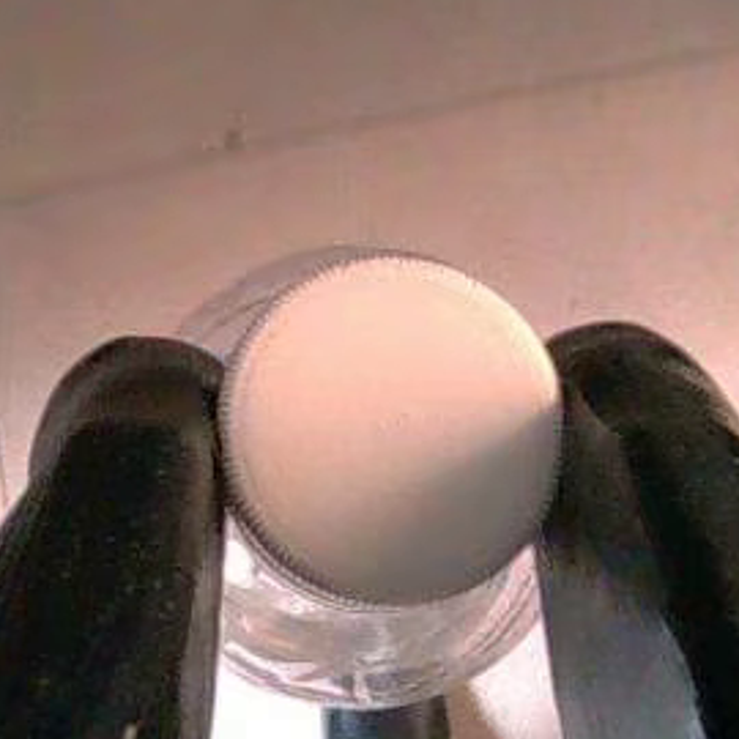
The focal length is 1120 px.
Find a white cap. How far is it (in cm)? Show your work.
Location: (390, 392)
Edges: (391, 255), (391, 603)
Apparent span = 603 - 255 = 348 px
Real span ≈ 2.7 cm
Distance = focal length * real span / apparent span = 1120 * 2.7 / 348 = 8.7 cm
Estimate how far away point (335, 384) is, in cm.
8.9
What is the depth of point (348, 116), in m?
0.683
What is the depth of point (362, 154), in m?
0.680
